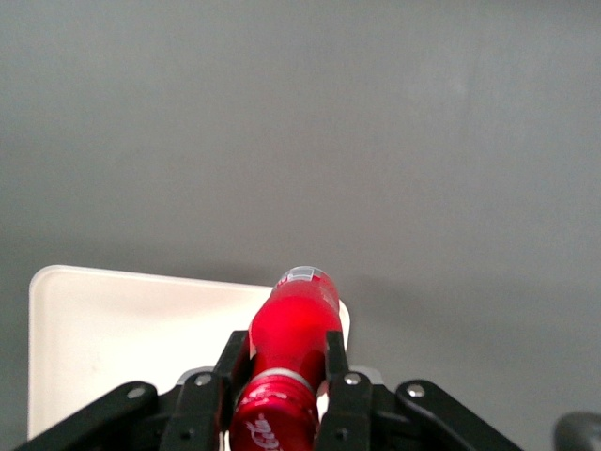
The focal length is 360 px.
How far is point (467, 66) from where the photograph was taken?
1.294 ft

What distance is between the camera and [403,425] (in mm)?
95

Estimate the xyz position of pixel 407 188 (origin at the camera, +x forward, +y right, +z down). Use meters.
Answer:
(0.418, 0.118, -0.044)

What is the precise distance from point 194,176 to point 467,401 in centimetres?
44.8

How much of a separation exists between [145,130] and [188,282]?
180 mm

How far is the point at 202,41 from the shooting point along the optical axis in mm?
384

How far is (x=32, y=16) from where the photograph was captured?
0.377 meters

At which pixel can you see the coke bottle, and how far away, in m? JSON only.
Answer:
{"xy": [293, 329], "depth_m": 0.144}

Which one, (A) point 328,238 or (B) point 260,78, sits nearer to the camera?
(B) point 260,78

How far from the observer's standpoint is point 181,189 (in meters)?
0.412

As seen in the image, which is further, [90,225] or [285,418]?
[90,225]

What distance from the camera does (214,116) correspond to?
0.399 m

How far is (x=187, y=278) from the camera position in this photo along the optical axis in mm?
432

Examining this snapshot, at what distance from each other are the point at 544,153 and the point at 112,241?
512 millimetres

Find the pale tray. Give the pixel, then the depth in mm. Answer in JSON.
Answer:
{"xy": [114, 329], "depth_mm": 438}

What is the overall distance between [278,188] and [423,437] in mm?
343

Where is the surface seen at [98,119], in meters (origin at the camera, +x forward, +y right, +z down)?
(0.396, -0.228, -0.117)

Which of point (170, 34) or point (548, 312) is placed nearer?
point (170, 34)

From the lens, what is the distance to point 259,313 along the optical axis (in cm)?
16.0
